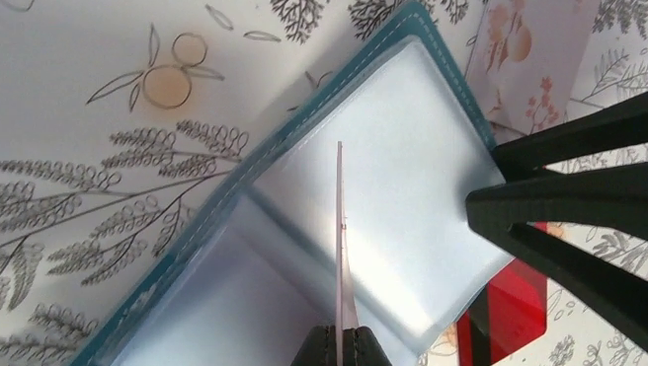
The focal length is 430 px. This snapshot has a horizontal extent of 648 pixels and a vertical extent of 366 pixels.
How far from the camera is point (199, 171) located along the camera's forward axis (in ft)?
0.38

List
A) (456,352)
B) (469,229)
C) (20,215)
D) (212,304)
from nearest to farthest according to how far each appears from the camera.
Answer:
(20,215)
(212,304)
(469,229)
(456,352)

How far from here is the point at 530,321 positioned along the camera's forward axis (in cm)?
19.3

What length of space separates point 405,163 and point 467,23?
0.176 ft

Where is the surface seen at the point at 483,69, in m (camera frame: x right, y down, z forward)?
(0.056, -0.040, 0.150)

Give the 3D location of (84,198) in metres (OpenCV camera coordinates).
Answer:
(-0.059, 0.004, 0.106)

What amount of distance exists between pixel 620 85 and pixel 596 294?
0.372 ft

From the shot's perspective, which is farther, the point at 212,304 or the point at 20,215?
the point at 212,304

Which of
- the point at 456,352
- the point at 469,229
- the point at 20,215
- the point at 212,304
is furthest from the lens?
the point at 456,352

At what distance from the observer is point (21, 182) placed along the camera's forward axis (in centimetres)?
10.0

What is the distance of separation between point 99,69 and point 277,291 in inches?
2.99

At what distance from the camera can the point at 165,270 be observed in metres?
0.12

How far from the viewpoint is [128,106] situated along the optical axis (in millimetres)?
107

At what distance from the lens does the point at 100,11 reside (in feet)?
0.33

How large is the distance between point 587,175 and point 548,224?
84 millimetres

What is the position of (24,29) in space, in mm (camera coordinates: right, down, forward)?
(-66, -34, 95)

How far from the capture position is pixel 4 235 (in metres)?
0.10

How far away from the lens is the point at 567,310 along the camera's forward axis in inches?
8.03

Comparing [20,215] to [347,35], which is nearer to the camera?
[20,215]

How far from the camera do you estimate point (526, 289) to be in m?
0.19

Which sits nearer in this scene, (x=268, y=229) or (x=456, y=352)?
(x=268, y=229)

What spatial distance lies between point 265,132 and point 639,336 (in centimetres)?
11.9

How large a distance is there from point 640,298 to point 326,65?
0.370 ft
